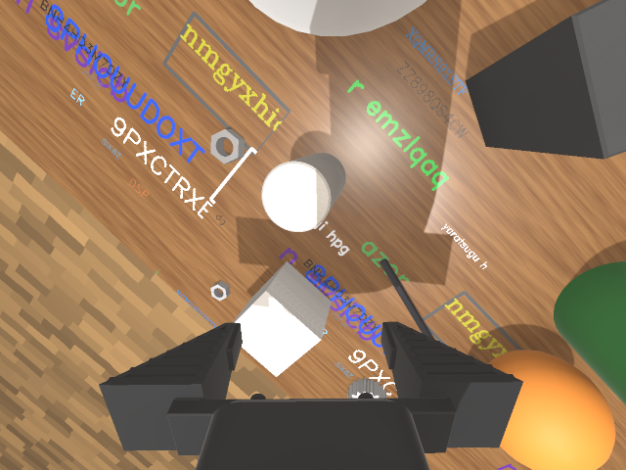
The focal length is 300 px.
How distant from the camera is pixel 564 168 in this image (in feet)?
0.560

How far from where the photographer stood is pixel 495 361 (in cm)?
19.3

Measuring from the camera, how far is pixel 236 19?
180mm

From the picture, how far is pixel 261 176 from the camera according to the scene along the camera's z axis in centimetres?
20.8

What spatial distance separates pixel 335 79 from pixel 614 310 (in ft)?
0.646

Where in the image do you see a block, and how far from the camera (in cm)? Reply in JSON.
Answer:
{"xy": [283, 319], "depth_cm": 18.6}

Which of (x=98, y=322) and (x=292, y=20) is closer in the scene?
(x=292, y=20)

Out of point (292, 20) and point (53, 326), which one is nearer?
point (292, 20)

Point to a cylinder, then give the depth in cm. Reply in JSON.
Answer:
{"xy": [302, 191], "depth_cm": 13.3}

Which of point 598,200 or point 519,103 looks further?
point 598,200

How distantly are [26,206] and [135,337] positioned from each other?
2.028 ft

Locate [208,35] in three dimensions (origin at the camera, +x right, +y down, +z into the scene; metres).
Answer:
(-0.065, -0.124, 0.186)

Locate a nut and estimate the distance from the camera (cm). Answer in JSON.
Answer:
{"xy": [216, 292], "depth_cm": 24.2}

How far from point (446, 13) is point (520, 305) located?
0.183 m

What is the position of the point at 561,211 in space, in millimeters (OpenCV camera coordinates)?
(148, -14, 178)

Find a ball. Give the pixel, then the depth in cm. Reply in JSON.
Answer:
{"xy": [556, 414], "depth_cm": 15.5}

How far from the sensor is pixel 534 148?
0.392ft

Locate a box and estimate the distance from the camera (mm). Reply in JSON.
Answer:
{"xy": [559, 88], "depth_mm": 91}

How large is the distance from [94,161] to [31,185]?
1167mm

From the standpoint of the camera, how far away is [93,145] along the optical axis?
8.92 inches

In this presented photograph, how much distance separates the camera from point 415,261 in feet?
0.673

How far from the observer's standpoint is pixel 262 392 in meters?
1.139
